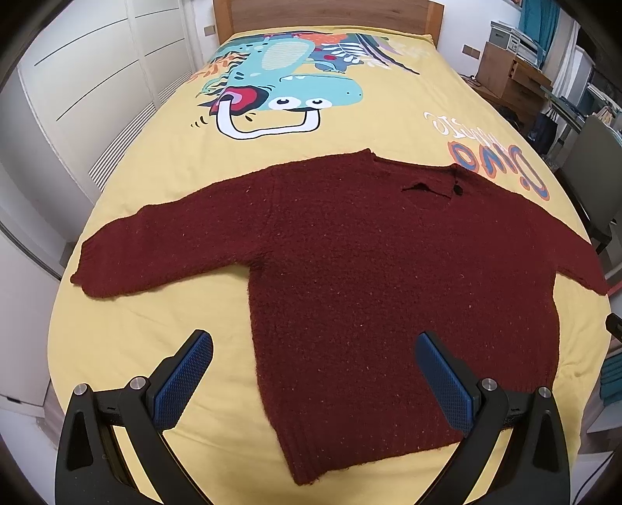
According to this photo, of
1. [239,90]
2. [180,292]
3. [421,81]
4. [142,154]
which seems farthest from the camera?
[421,81]

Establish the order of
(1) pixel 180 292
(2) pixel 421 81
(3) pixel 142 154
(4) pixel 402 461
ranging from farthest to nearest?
(2) pixel 421 81, (3) pixel 142 154, (1) pixel 180 292, (4) pixel 402 461

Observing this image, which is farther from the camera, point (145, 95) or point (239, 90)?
point (145, 95)

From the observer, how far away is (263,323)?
27.3cm

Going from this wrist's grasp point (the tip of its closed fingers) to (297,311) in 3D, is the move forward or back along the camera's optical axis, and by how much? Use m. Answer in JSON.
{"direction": "forward", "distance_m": 0.151}

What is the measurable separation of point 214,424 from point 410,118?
731 millimetres

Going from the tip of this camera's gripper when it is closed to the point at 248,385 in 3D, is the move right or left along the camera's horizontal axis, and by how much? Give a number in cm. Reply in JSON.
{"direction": "left", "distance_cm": 7.7}

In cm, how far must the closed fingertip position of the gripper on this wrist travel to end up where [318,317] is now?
15.1

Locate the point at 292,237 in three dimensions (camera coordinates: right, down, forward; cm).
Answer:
(-2.9, -3.6, 32.1)

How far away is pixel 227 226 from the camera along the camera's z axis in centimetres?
33.0

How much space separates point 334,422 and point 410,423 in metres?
0.091

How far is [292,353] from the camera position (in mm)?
261

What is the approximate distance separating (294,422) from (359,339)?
4.89 inches

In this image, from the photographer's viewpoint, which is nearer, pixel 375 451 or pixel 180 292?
pixel 375 451

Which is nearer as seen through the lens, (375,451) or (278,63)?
(375,451)

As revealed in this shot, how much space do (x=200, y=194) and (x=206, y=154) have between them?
0.141 meters

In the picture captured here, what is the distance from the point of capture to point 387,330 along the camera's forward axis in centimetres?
27.0

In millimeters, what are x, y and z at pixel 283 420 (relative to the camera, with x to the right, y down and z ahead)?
(-34, 176, 226)

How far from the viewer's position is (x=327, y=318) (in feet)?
0.911

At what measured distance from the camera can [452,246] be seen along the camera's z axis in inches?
12.57

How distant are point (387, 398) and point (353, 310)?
0.115m

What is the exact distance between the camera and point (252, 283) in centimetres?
29.7

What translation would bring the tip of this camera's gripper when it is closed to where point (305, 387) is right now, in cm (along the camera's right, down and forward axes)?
(-0.9, 10.4, 11.4)

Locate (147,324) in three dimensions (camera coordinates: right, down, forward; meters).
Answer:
(-0.239, 0.088, 0.278)

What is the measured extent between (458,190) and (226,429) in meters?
0.512

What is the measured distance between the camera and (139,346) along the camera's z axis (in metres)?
0.264

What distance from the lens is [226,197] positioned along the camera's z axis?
1.162 feet
